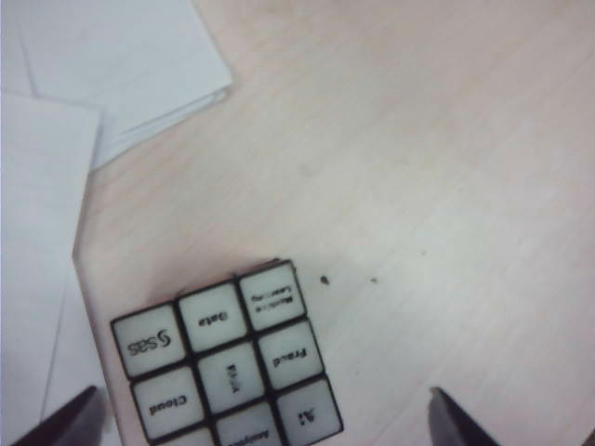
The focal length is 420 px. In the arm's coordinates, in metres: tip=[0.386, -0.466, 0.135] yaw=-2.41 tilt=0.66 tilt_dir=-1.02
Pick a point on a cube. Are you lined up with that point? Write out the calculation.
Cube: pixel (259, 408)
Spot straight below the gripper: (258, 362)
Offset right in the image ≈ 0.001 m
Offset up in the image ≈ -0.013 m
Image right, in the arm's axes = (cos(yaw), sin(yaw)) = (cos(-2.41), sin(-2.41)) = (-0.744, -0.668)
Image up, in the arm's axes = (-sin(yaw), cos(yaw)) = (0.668, -0.744)
Move = offset right × image right + offset up × image up = 0.001 × (-0.744, -0.668) + (-0.013) × (0.668, -0.744) = (-0.009, 0.009) m
Target = tip + move = (0.386, -0.466) + (-0.009, 0.009) = (0.377, -0.457) m
Distance to move = √((-0.009)² + 0.009²) = 0.013 m
Lined up (within 0.02 m)? 0.013 < 0.02, so yes
